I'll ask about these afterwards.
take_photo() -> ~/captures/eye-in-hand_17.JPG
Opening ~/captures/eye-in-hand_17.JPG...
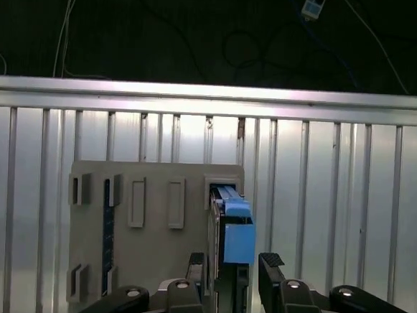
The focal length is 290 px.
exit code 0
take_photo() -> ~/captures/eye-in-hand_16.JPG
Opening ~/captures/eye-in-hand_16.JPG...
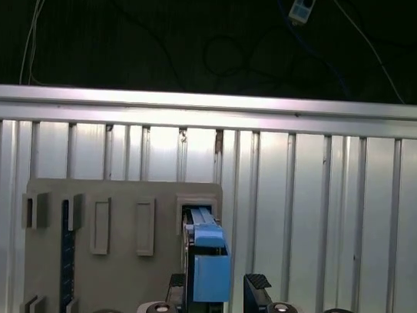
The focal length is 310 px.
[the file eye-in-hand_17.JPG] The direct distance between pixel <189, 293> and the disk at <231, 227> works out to 9cm.
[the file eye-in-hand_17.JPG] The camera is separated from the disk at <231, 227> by 19cm.
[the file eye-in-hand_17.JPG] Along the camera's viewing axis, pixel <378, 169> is 35cm out.
